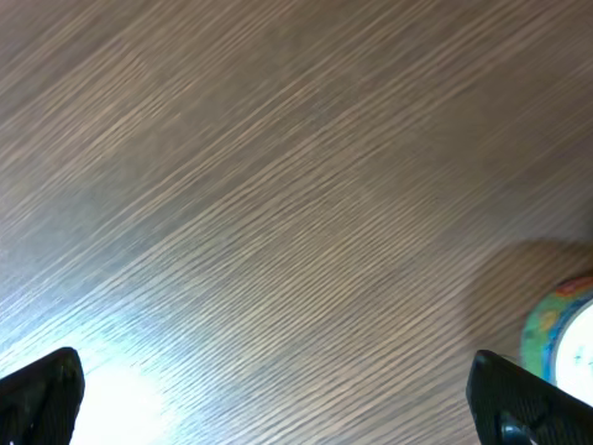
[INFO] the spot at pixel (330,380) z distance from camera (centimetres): 20.7
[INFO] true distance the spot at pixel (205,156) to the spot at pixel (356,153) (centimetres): 8.2
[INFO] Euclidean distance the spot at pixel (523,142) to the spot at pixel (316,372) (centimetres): 15.3
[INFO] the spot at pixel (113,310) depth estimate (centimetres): 22.5
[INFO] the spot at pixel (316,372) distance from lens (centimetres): 20.8
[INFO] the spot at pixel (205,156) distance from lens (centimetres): 22.0
